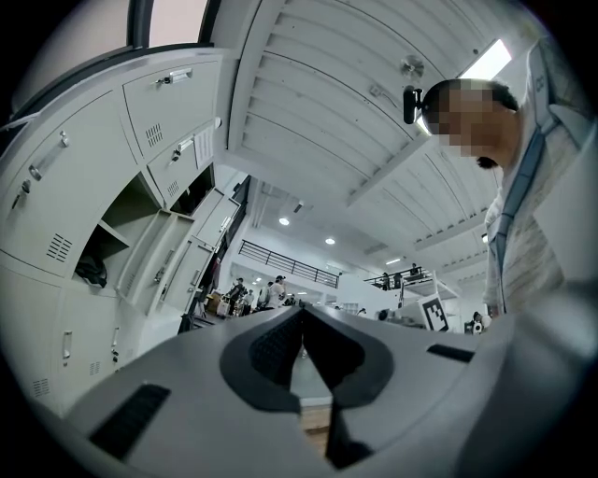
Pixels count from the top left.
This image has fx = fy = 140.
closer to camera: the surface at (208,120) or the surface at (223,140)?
The surface at (208,120).
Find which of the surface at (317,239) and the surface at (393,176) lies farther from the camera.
The surface at (317,239).
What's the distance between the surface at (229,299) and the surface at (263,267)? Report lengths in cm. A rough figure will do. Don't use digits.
Two hundred centimetres.
